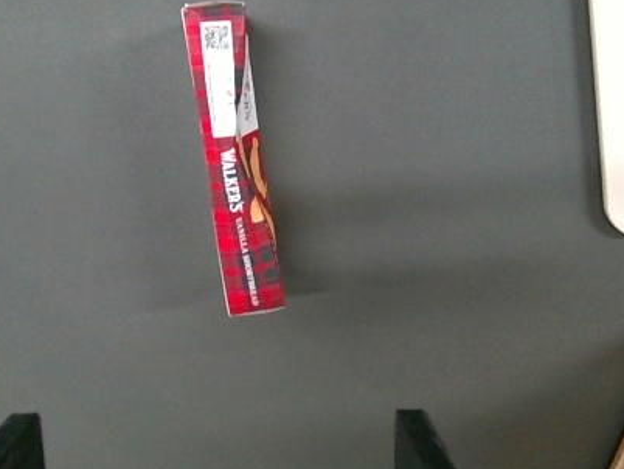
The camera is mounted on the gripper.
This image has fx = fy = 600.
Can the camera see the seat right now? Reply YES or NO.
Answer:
NO
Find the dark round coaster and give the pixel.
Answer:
not found
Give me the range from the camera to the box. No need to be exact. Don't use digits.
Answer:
forty-two centimetres
